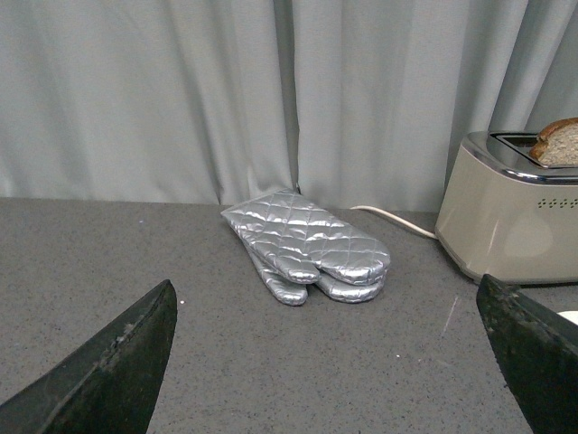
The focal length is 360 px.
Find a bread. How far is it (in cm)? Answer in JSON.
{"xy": [556, 146], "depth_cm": 44.4}
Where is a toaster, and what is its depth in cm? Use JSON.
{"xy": [507, 225], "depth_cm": 45.6}
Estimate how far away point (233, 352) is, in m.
0.410
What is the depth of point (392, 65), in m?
0.550
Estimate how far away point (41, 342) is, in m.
0.413
